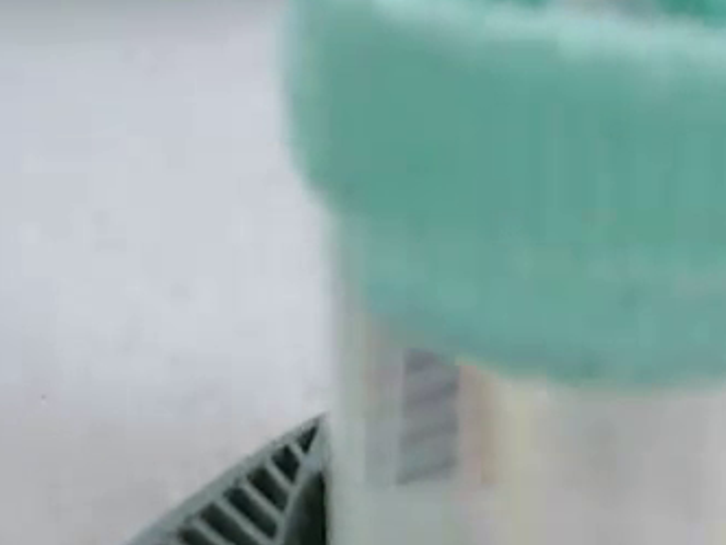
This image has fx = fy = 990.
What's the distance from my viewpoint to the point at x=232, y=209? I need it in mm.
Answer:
350 millimeters
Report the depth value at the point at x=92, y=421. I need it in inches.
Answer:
11.3 inches
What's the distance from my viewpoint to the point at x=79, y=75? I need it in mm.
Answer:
400 millimeters
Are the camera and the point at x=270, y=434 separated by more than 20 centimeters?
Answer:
yes
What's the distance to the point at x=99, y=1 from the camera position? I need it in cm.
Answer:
43.9 centimeters
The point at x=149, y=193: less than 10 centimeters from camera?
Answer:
no
